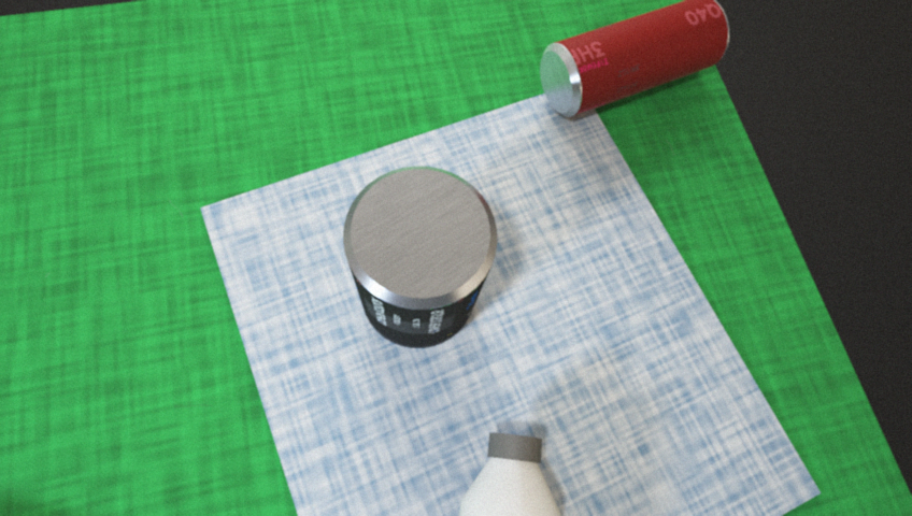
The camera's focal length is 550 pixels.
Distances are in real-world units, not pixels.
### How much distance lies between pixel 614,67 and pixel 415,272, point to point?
About 8.9 inches

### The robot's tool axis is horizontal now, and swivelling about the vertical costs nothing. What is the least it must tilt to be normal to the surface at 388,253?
About 90°

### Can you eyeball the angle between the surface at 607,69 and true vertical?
About 54°

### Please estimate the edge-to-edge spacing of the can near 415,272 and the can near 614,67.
About 5.2 inches

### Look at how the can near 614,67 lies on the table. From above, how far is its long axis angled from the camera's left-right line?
About 24°

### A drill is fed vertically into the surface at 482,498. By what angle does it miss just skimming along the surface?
About 36°

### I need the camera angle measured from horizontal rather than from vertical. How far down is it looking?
About 70°

